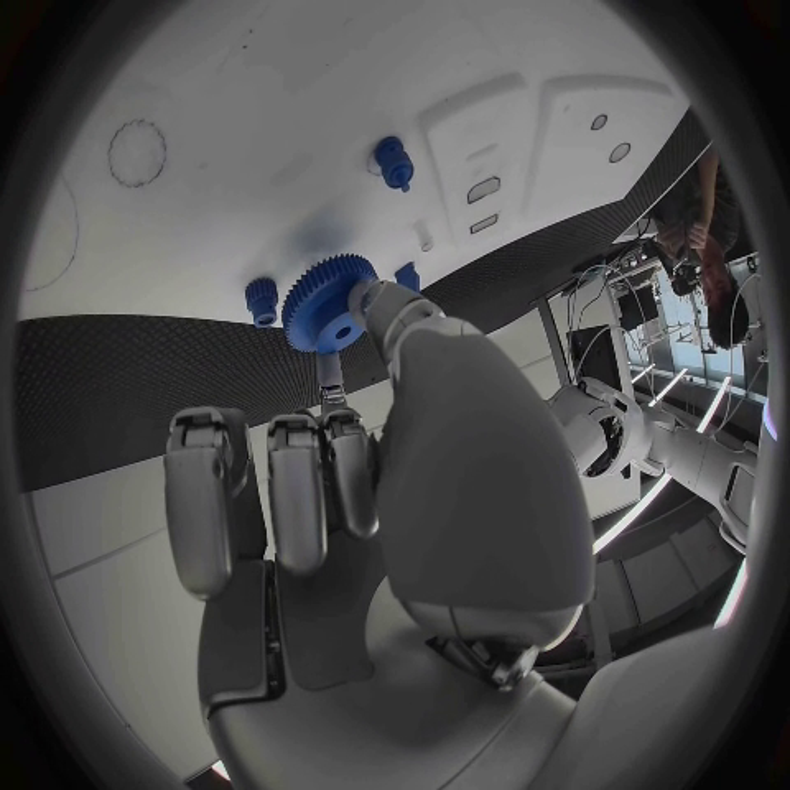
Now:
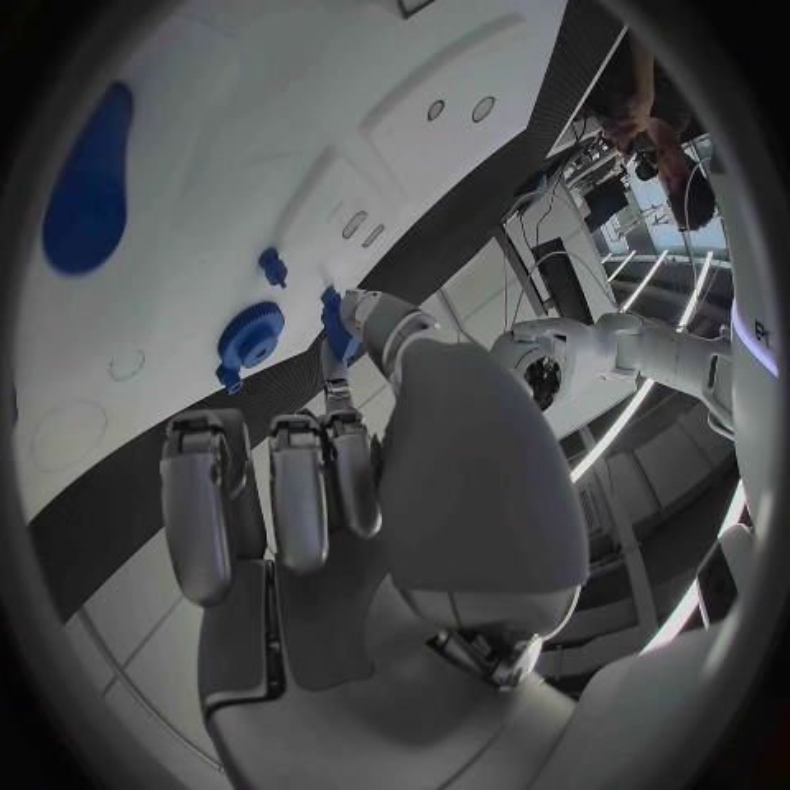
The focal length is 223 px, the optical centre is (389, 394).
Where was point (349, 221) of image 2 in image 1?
[482, 181]
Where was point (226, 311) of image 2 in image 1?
[310, 180]
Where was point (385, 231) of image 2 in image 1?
[494, 228]
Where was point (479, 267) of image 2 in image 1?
[512, 336]
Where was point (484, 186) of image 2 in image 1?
[565, 243]
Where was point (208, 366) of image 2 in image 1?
[243, 262]
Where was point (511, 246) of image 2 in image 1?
[552, 322]
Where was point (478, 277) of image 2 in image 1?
[508, 345]
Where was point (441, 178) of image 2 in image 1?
[559, 201]
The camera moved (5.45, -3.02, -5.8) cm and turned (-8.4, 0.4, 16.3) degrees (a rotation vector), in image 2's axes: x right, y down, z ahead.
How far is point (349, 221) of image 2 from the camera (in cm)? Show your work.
Match in image 1: (482, 181)
Lens distortion: too large to triangulate
Depth by eye ≈ 15.0 cm
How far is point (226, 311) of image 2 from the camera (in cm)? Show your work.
Match in image 1: (310, 180)
Lens distortion: too large to triangulate
Depth by eye ≈ 12.7 cm
